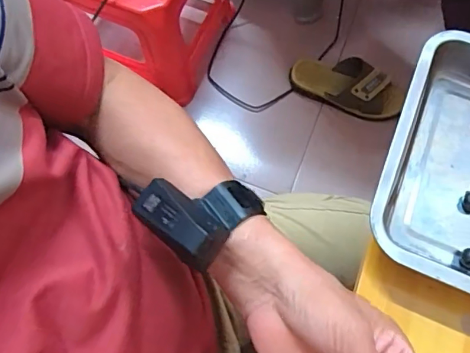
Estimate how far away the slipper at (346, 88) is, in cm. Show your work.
Opposite edges: (295, 62), (402, 108)
Real size parallel to the image plane ~ 25.3 cm
Size in the image = sqrt((402 - 295)**2 + (108 - 62)**2) = 116 px
Focal length ~ 460 px
Distance from the camera = focal length * real size / size in the image = 460 * 25.3 / 116 = 100.3 cm
